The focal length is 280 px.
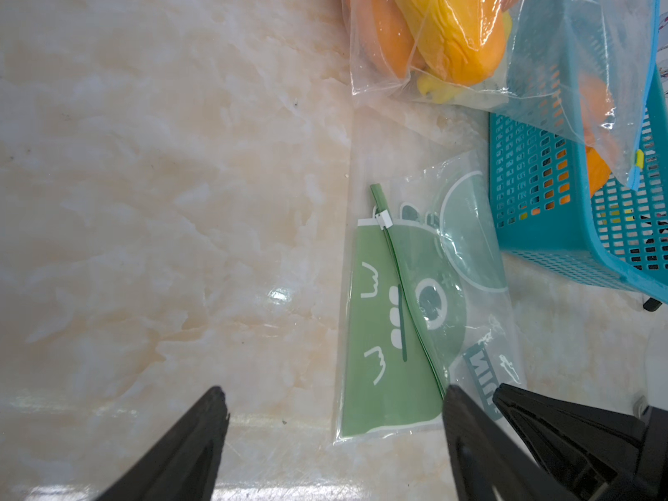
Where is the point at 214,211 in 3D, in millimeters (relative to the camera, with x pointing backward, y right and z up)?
(-189, -80, 25)

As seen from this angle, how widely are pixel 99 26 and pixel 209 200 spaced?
120 millimetres

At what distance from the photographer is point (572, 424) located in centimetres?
18.2

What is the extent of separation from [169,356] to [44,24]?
0.639 ft

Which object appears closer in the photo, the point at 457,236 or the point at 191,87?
the point at 191,87

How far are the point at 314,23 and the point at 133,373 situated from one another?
289 millimetres

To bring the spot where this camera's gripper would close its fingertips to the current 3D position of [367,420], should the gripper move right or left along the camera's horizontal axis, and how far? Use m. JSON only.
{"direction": "right", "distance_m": 0.025}

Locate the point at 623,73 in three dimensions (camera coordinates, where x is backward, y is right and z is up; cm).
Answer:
(-23.8, 25.2, 14.4)

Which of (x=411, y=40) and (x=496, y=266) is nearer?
(x=411, y=40)

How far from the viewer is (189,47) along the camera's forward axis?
0.20 metres

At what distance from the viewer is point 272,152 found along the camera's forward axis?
0.702ft

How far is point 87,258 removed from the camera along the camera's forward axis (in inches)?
6.09

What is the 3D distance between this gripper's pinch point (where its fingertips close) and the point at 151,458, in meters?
0.05

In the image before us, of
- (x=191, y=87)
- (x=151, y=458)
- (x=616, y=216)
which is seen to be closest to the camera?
(x=151, y=458)

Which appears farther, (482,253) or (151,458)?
(482,253)

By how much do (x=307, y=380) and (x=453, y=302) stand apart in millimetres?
160

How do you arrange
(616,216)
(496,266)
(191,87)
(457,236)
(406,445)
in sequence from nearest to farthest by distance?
(191,87)
(406,445)
(457,236)
(496,266)
(616,216)

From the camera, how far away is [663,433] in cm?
16.8

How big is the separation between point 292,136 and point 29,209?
16.1cm

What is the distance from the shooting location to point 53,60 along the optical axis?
16.1 cm

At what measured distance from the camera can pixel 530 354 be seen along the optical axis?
12.65 inches

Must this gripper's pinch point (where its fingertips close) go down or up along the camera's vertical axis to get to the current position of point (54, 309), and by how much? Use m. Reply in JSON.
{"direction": "up", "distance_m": 0.020}

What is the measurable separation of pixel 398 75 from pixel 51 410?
306 millimetres

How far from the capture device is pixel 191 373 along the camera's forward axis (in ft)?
0.55

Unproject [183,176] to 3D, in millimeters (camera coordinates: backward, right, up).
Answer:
(-183, -98, 46)

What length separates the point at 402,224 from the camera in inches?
10.31

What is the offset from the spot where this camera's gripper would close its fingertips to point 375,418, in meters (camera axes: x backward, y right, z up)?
(-0.122, 0.031, -0.073)
